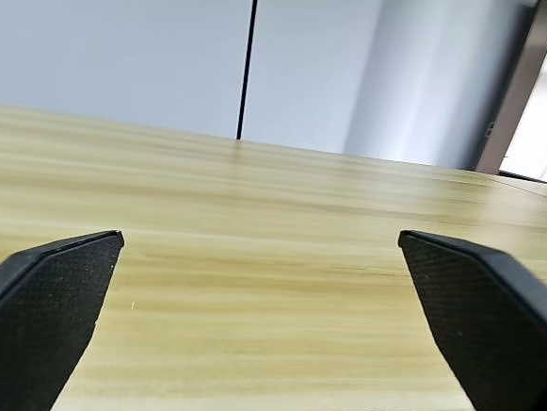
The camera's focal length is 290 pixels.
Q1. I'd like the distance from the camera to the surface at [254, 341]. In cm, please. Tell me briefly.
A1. The depth is 15.3 centimeters.

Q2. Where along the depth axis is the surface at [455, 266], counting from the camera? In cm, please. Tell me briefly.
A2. Maybe 7.1 centimeters.

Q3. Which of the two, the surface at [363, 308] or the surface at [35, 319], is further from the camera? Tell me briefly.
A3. the surface at [363, 308]

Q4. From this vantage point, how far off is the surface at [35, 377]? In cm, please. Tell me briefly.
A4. Depth: 5.8 centimeters.

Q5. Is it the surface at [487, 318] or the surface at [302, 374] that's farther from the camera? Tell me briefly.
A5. The farther one is the surface at [302, 374].

